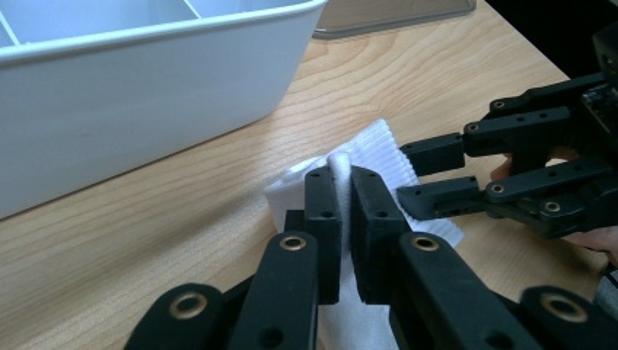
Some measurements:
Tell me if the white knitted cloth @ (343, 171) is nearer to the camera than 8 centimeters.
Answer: No
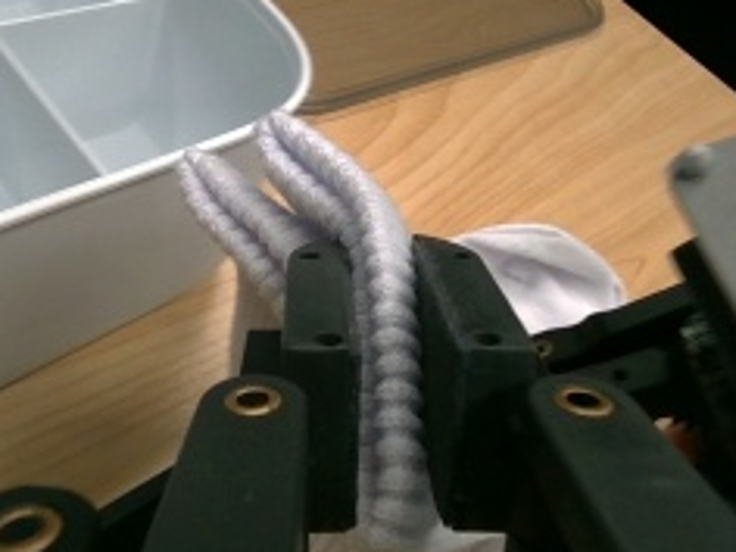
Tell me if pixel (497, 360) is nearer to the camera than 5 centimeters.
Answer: No
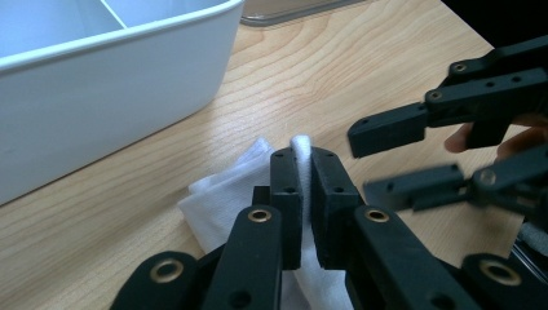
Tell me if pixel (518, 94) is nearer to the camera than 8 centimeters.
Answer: No
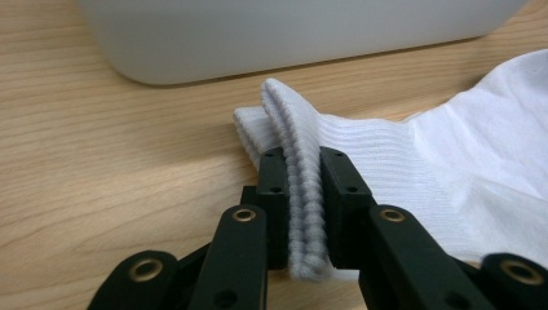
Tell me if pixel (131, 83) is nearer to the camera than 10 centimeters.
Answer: No
